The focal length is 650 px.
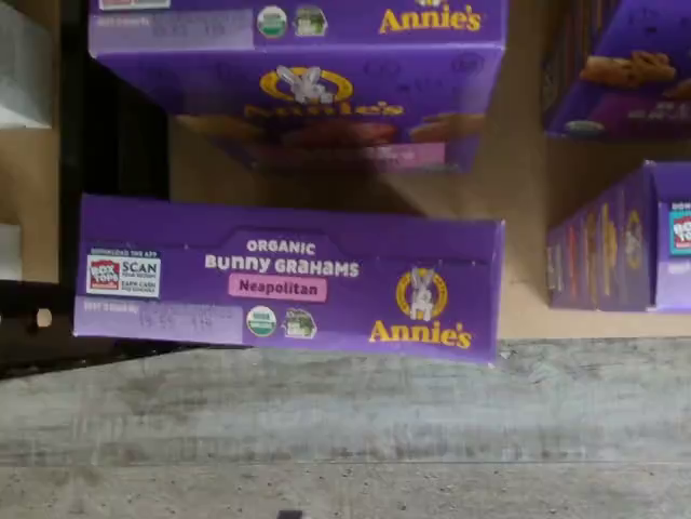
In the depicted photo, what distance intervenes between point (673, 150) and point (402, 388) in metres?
0.23

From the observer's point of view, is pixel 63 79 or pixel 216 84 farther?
pixel 63 79

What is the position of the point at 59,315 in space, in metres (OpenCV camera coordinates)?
(-0.140, 0.021, 0.311)

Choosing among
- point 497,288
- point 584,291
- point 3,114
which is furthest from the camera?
point 3,114

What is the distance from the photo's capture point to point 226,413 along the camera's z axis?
1.595 feet

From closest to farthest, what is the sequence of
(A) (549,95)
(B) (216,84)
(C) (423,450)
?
(B) (216,84), (A) (549,95), (C) (423,450)

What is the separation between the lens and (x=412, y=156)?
35.0 centimetres

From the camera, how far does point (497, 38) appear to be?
7.98 inches

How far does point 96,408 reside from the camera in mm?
501

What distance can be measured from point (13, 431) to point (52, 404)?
3.8 cm

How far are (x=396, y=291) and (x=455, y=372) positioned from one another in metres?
0.28

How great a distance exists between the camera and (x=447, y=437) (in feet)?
1.51

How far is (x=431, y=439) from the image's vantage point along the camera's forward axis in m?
0.46

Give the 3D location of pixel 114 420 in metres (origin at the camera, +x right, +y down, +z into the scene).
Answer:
(-0.182, 0.113, 0.498)

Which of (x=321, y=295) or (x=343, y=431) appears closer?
(x=321, y=295)

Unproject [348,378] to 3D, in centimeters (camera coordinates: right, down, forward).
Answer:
(-0.5, 7.9, 47.5)

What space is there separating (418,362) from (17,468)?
0.32 metres

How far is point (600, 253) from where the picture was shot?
0.26m

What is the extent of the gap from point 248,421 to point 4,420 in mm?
196

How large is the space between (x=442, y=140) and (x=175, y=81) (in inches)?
5.12

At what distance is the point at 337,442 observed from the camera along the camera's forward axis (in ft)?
1.55

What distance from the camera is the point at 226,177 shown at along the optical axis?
423 millimetres

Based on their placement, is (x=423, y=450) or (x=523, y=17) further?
(x=423, y=450)
